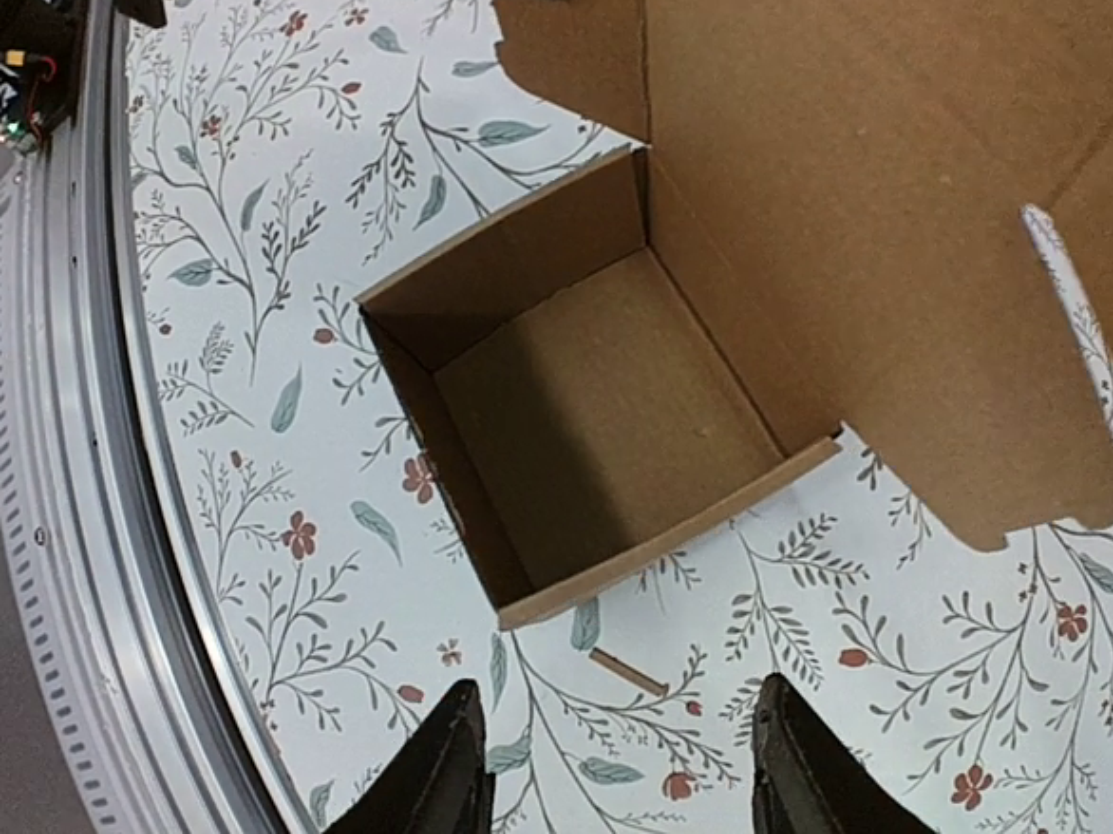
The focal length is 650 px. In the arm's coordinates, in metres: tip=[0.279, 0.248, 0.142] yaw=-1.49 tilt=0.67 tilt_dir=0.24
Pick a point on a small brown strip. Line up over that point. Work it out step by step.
Small brown strip: at (601, 658)
Spot straight below the gripper: (662, 605)
Offset right in the picture ~ -0.023 m
Offset up in the picture ~ -0.019 m
Picture right, in the arm's axes = (cos(yaw), sin(yaw)) = (cos(-1.49), sin(-1.49)) = (0.081, -0.997)
Picture up, in the arm's axes = (-sin(yaw), cos(yaw)) = (0.997, 0.081)
Move = offset right * picture right + offset up * picture up = -0.023 * (0.081, -0.997) + (-0.019) * (0.997, 0.081) = (-0.021, 0.021) m
Goal = tip + move = (0.279, 0.248) + (-0.021, 0.021) = (0.258, 0.269) m
Distance to move = sqrt((-0.021)**2 + 0.021**2) = 0.030 m
Lined up to begin with (within 0.02 m)? 0.030 >= 0.02, so no
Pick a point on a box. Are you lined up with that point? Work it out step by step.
Box: at (855, 97)
Spot straight below the gripper: (662, 605)
Offset right in the picture ~ 0.043 m
Offset up in the picture ~ 0.095 m
Picture right, in the arm's axes = (cos(yaw), sin(yaw)) = (cos(-1.49), sin(-1.49)) = (0.081, -0.997)
Picture up, in the arm's axes = (-sin(yaw), cos(yaw)) = (0.997, 0.081)
Move = offset right * picture right + offset up * picture up = 0.043 * (0.081, -0.997) + 0.095 * (0.997, 0.081) = (0.098, -0.035) m
Goal = tip + move = (0.279, 0.248) + (0.098, -0.035) = (0.377, 0.213) m
Distance to move = sqrt(0.098**2 + (-0.035)**2) = 0.104 m
Lined up (within 0.02 m)? 0.104 >= 0.02, so no
